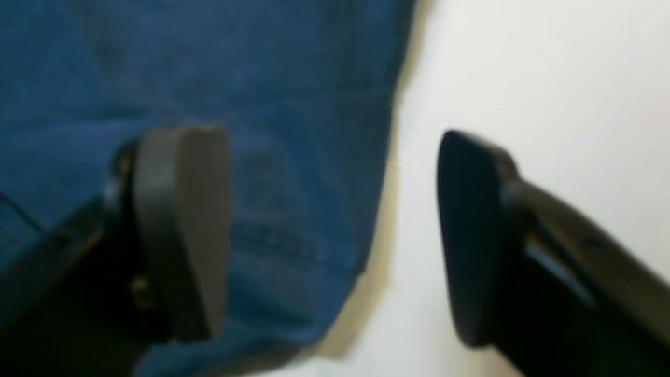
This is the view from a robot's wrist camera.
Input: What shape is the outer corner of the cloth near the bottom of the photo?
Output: Rounded
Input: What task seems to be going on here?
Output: Handling or folding a cloth
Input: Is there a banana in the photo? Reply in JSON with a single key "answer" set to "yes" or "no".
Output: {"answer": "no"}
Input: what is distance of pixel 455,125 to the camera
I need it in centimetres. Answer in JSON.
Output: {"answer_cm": 20.8}
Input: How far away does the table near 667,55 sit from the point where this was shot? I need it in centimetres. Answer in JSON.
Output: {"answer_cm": 22.6}
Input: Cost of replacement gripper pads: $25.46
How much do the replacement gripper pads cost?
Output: $25.46
